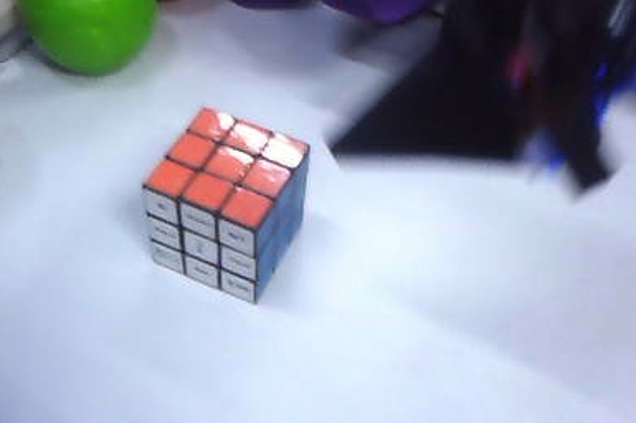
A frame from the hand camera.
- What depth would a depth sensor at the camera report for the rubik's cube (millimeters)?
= 324
